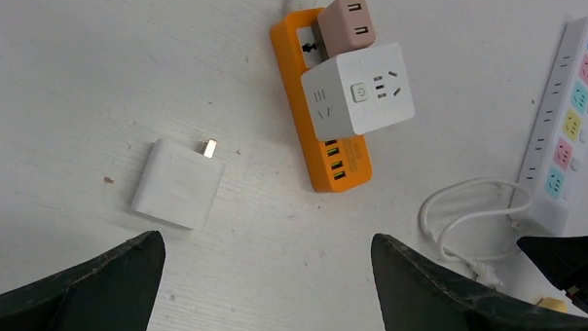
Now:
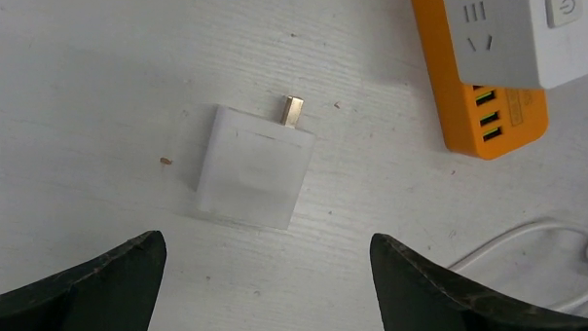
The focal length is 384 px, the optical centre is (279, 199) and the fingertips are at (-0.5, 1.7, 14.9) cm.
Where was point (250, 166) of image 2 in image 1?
[178, 180]
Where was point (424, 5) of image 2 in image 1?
[293, 93]
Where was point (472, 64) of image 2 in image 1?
[322, 126]
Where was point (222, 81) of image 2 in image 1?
[158, 126]
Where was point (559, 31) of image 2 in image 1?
[359, 104]
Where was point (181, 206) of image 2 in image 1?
[117, 217]
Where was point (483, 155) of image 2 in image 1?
[335, 189]
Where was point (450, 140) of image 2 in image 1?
[314, 182]
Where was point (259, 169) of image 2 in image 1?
[184, 184]
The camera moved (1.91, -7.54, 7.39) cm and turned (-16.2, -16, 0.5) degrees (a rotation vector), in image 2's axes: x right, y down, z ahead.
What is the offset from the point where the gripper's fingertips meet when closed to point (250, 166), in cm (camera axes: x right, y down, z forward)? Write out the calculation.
Same point in image 1: (178, 180)
Lens distortion: small
Without the rotation = (178, 180) rotated by (16.2, 16, -0.5) degrees = (285, 69)
Parallax in y = 69 - 166 = -97 px
Pixels from centre = 69 - 199 = -130 px
Depth = (focal length × move down - pixels from centre × move ahead) / parallax = (384 × (-7.54) - (-130) × 7.39) / (-97) = (-2895.36 - (-960.7)) / (-97) = -1934.66 / (-97) = 19.9 cm
Right of the camera = (x - centre x) × depth / focal length = (250 - 279) × 19.9 / 384 = -1.5 cm
Down from the camera = (y - centre y) × depth / focal length = (166 - 199) × 19.9 / 384 = -1.7 cm
Offset = (right, down, depth) - fingertips = (-1.5, -1.7, 19.9) - (-0.5, 1.7, 14.9) = (-1.0, -3.4, 5.0) cm
Between the fingers? no
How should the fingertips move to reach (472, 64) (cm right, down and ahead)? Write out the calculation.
Same point in image 1: (322, 126)
Lens distortion: small
Without the rotation = (322, 126) rotated by (16.2, 16, -0.5) degrees = (448, -9)
Parallax in y = -9 - 64 = -73 px
Pixels from centre = -9 - 199 = -208 px
Depth = (focal length × move down - pixels from centre × move ahead) / parallax = (384 × (-7.54) - (-208) × 7.39) / (-73) = (-2895.36 - (-1537.12)) / (-73) = -1358.24 / (-73) = 18.6 cm
Right of the camera ≈ 9.5 cm
Down from the camera ≈ -6.6 cm
Offset = (right, down, depth) - fingertips = (9.5, -6.6, 18.6) - (-0.5, 1.7, 14.9) = (10.0, -8.3, 3.7) cm
Between the fingers? no
